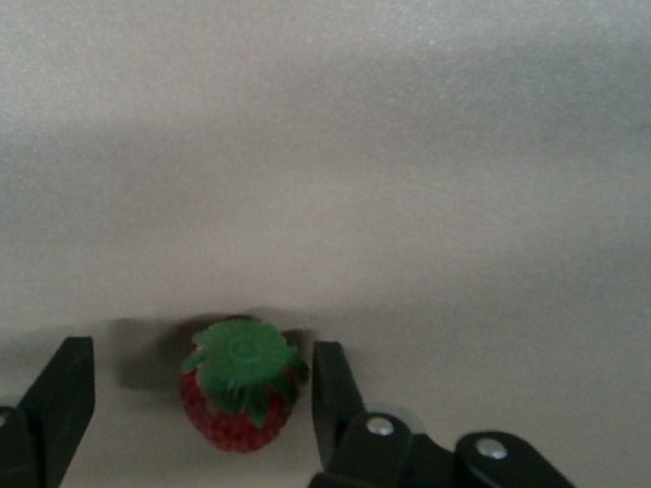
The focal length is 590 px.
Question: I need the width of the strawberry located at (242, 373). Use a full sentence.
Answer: The strawberry located at (242, 373) is roughly 0.029 metres across.

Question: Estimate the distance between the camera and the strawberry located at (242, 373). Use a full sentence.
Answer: The photo places the strawberry located at (242, 373) at a depth of 0.140 metres.

